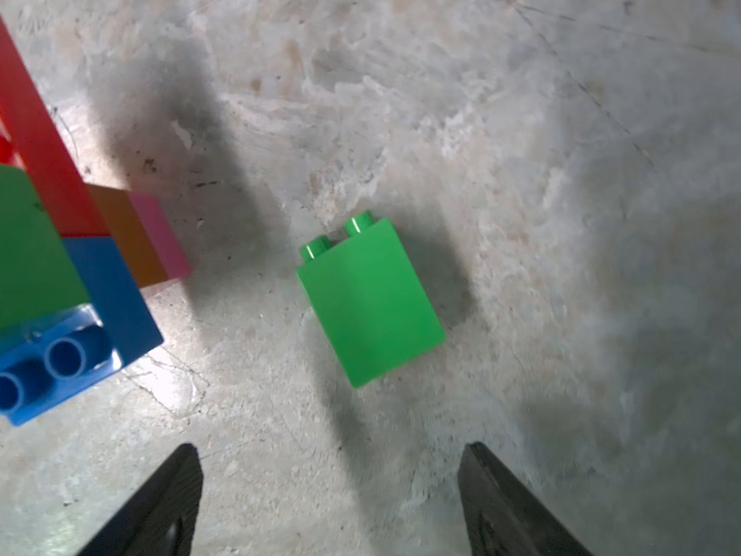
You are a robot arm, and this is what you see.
(1) Range to the green brick at pixel (371, 301) in centimetres? Spell it out.
Solution: eleven centimetres
(2) Looking at the green brick at pixel (371, 301), how wide is it in centimetres? Spell it out.
Solution: three centimetres
